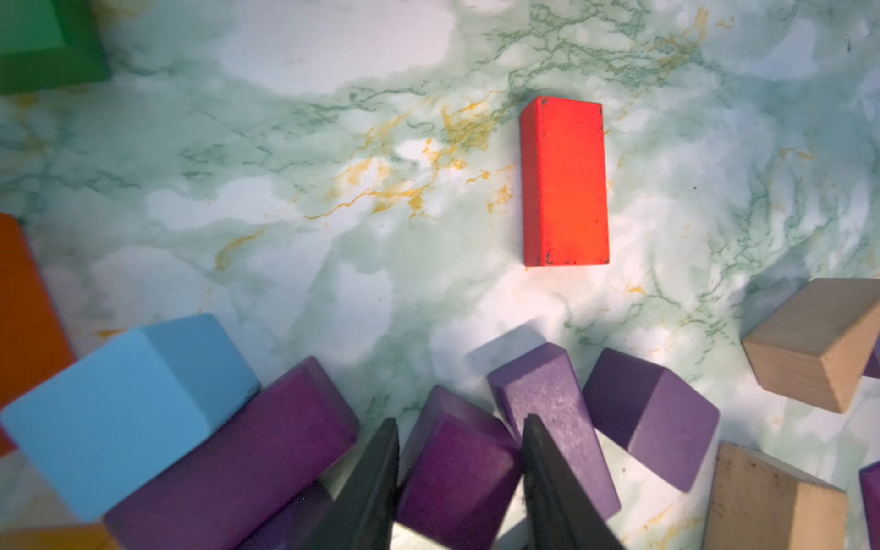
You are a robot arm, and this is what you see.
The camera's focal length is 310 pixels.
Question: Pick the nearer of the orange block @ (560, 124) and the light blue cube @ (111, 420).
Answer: the light blue cube

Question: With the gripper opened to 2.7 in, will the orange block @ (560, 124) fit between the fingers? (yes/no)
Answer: yes

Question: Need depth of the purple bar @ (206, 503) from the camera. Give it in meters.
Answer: 0.09 m

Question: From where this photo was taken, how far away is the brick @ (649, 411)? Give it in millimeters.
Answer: 103 mm

